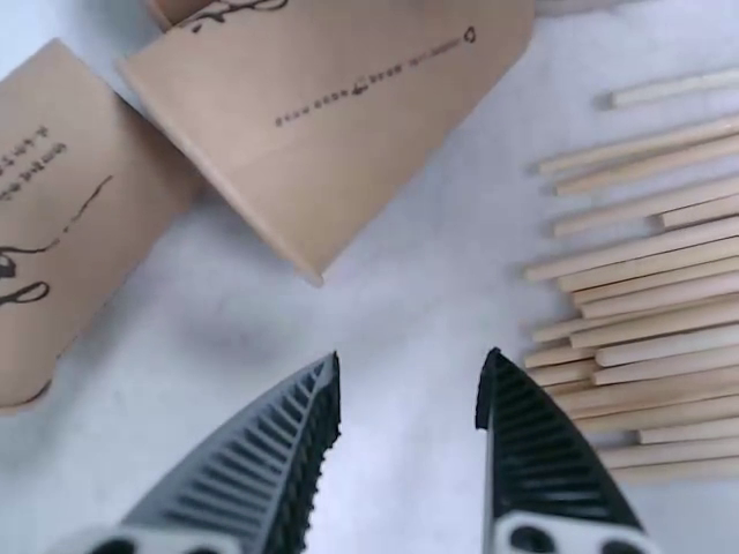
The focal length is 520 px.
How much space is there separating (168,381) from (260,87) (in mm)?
102

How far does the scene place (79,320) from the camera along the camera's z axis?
13.5 cm

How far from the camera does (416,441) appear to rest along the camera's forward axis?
0.507 feet

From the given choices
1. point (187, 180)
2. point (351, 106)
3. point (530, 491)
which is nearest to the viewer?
point (530, 491)

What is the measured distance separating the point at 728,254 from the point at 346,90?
0.10 meters

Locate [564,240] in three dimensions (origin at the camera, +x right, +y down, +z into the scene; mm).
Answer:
(58, -8, 148)

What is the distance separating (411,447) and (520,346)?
1.70 inches

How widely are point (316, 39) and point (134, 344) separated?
0.11 metres

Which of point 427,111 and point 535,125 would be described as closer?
point 427,111

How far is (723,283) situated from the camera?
0.13 metres

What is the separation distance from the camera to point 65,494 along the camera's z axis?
6.69 inches

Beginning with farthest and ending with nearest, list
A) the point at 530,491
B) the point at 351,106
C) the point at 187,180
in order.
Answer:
1. the point at 187,180
2. the point at 351,106
3. the point at 530,491

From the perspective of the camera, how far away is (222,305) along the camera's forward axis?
163 millimetres

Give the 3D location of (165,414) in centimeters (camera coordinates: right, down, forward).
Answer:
(-6.0, 4.5, 16.5)

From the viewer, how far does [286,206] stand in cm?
10.7

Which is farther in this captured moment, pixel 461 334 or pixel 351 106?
pixel 461 334

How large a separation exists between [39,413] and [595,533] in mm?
167

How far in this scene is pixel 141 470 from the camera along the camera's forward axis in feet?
0.55

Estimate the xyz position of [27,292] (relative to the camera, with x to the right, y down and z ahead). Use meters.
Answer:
(-0.075, 0.005, 0.120)

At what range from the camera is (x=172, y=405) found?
16.5cm

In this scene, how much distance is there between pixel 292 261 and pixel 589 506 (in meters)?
0.07

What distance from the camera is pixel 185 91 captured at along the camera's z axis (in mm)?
100
